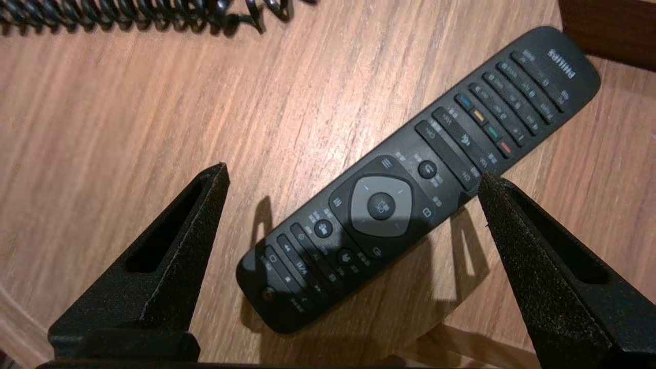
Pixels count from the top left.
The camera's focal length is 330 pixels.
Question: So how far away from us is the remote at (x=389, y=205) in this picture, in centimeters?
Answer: Close to 16.3 cm.

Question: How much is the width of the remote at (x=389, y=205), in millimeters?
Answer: Maybe 49 mm.

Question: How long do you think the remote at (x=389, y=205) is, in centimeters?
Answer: It comes to about 20.4 cm.

